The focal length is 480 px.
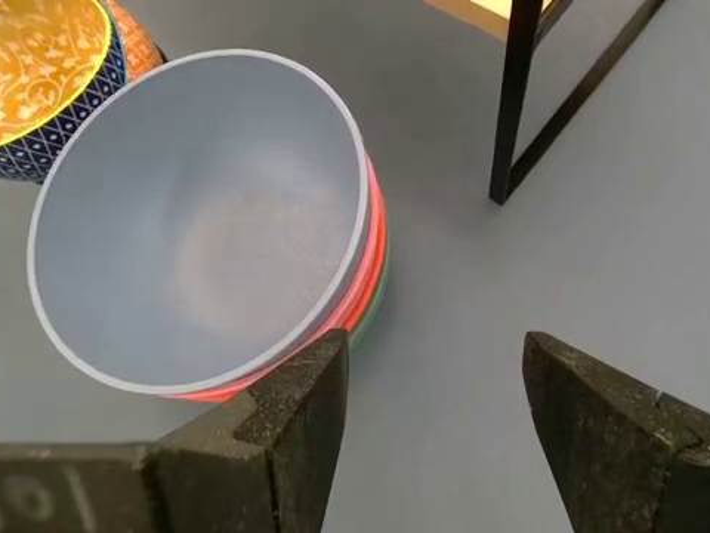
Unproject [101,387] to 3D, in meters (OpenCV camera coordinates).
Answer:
(-0.167, 0.080, 0.329)

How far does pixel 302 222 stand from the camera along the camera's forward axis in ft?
0.837

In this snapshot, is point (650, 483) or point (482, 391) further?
point (482, 391)

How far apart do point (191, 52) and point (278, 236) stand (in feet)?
0.803

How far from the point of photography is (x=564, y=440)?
3.19 inches

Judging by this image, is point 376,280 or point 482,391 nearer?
point 376,280

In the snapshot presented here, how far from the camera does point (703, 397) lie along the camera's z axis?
0.241 metres

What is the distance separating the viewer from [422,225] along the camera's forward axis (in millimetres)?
313

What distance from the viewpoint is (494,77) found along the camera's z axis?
0.337 m

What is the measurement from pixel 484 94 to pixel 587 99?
0.230 ft

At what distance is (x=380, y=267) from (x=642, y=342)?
0.161 metres

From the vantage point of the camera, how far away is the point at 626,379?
75 millimetres

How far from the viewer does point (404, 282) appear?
11.97 inches

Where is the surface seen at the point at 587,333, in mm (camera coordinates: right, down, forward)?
(135, 39, 266)

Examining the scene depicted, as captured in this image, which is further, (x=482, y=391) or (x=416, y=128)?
(x=416, y=128)

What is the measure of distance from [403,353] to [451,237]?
8.0 cm

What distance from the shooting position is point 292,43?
1.287 ft

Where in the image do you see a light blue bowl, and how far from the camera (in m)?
(197, 222), 0.267 m
